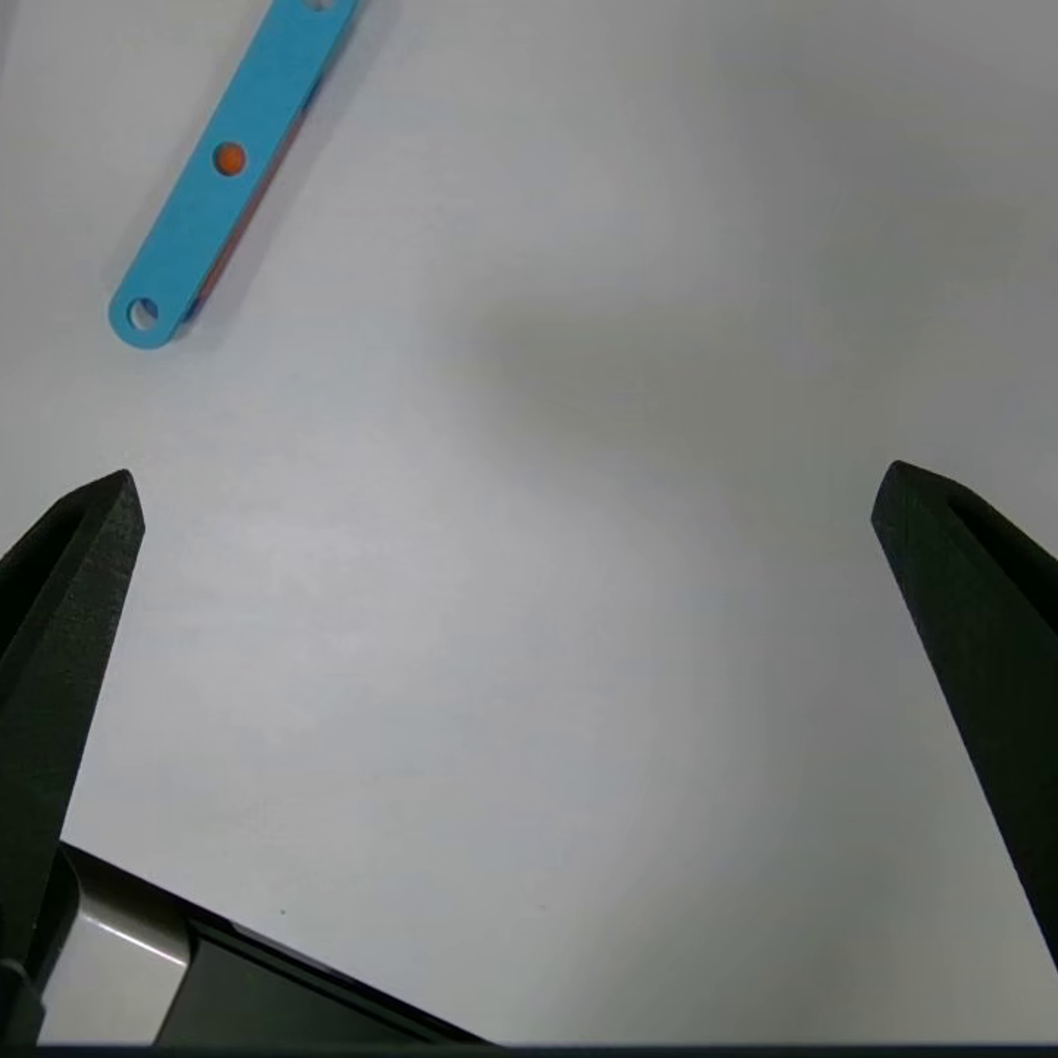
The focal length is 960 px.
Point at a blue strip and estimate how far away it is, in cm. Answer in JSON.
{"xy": [268, 108], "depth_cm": 26.5}
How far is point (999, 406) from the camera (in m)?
0.274
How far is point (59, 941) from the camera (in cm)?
39.6
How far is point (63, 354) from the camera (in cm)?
29.4
